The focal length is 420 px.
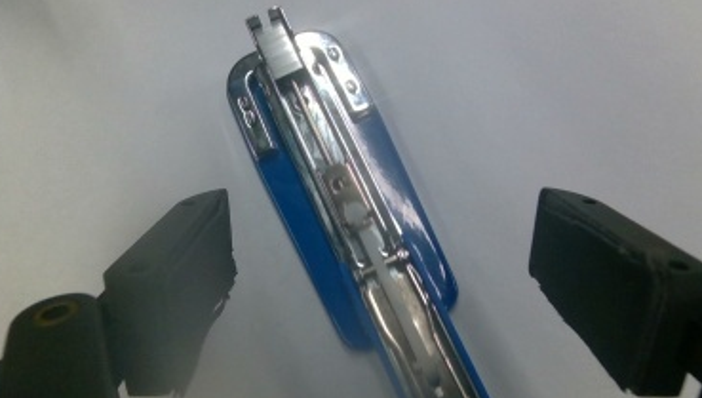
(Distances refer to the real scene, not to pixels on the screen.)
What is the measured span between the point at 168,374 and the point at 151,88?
0.544 feet

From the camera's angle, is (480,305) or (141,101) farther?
(141,101)

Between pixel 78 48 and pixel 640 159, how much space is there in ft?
0.87

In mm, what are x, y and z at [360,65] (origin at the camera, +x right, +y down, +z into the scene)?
(4, -62, 190)

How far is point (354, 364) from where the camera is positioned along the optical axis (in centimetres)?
15.8

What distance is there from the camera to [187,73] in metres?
0.20

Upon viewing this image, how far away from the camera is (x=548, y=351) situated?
0.15 metres

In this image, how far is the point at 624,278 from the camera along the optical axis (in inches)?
2.80

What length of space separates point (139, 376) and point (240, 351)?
4.01 inches

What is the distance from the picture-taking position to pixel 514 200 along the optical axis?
169 millimetres

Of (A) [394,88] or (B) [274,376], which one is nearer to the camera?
(B) [274,376]

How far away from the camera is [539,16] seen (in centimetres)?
19.1

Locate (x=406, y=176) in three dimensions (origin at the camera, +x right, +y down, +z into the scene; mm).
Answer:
(22, -9, 165)

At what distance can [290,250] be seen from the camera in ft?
0.56

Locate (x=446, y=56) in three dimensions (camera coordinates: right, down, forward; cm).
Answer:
(4.4, -6.6, 18.8)

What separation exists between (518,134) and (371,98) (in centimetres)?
6.5

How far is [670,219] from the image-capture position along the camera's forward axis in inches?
6.44

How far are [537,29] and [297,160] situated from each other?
0.13 metres

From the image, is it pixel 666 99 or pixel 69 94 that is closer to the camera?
pixel 666 99

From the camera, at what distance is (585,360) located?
15.3cm

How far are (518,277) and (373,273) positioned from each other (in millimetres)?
63
